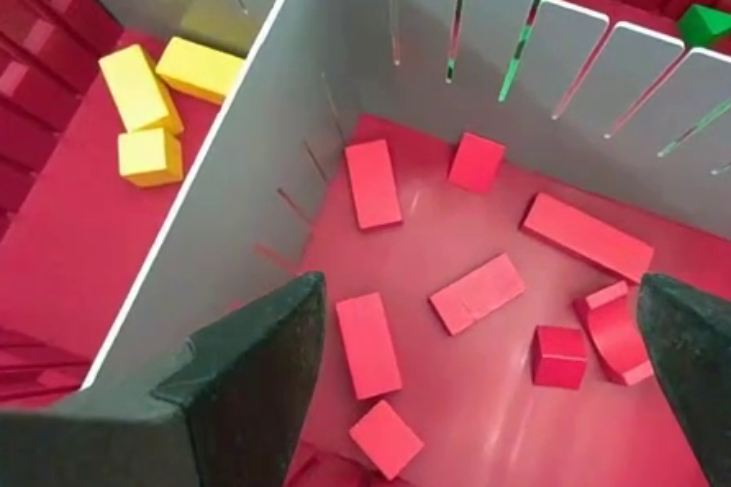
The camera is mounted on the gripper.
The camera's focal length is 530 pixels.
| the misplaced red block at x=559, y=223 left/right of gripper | right |
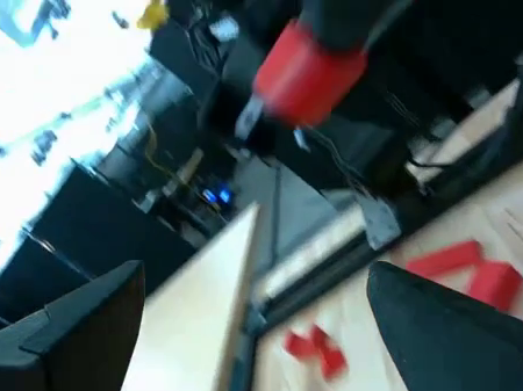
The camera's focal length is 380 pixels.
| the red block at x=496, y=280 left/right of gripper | right |
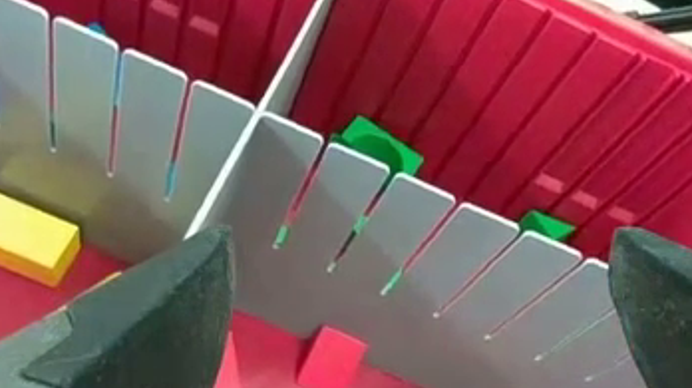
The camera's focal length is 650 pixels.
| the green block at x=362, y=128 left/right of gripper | left |
